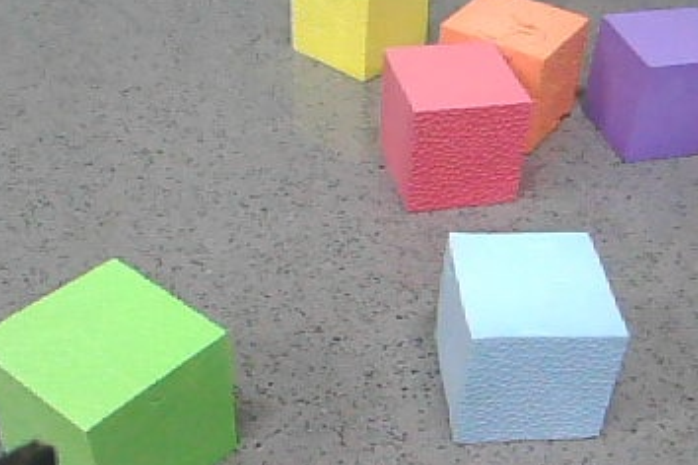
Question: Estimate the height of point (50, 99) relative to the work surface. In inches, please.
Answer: 0.0

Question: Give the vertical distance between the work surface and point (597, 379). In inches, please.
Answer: 1.4

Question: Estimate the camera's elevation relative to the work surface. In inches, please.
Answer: 11.7

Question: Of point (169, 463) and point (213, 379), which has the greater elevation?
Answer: point (213, 379)

